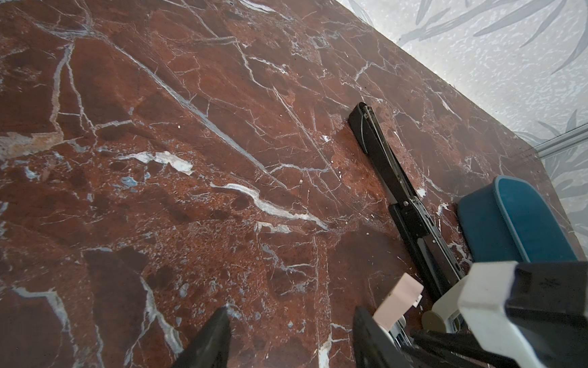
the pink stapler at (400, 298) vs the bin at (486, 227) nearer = the pink stapler
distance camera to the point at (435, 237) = 27.6 cm
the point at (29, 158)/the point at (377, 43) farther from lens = the point at (377, 43)
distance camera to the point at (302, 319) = 19.5 cm
